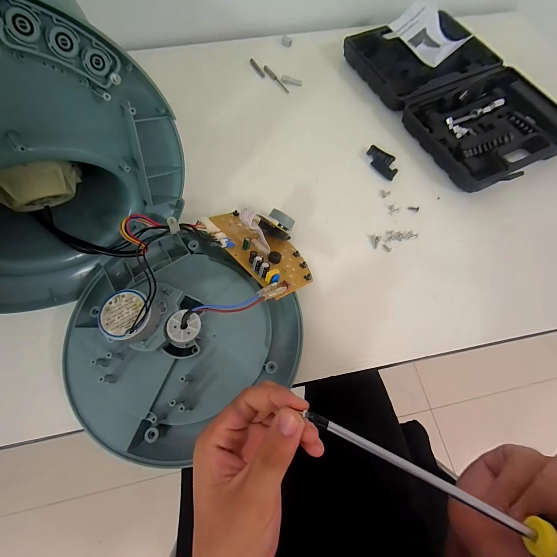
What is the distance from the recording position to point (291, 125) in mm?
420

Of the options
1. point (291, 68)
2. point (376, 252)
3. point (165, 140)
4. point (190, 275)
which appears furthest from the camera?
point (291, 68)

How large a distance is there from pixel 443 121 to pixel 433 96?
0.040 metres

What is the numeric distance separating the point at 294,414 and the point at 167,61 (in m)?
0.555

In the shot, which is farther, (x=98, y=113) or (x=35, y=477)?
(x=35, y=477)

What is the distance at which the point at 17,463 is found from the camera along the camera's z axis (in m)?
0.919

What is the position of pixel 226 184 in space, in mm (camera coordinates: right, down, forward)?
(-73, -132, 379)

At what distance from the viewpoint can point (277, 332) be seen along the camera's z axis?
302 millimetres

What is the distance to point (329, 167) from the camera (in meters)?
0.390

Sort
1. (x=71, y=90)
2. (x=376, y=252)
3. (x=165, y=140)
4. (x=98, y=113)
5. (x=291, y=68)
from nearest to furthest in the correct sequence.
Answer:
(x=71, y=90) → (x=98, y=113) → (x=165, y=140) → (x=376, y=252) → (x=291, y=68)

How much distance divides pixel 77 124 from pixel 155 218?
0.390ft

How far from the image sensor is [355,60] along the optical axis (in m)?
0.445

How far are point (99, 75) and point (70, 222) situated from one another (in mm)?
171

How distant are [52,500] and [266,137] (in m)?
1.510

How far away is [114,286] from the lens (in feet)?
0.982

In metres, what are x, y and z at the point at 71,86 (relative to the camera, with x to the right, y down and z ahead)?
(-0.156, -0.145, 0.203)

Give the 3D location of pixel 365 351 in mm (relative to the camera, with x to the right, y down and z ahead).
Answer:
(100, 84, 308)

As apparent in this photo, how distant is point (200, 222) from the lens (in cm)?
31.2

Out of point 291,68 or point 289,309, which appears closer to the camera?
point 289,309

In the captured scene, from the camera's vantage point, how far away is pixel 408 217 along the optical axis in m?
0.363

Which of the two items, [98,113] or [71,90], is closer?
[71,90]

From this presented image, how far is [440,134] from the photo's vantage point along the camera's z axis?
1.297 feet

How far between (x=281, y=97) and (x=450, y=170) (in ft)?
0.931
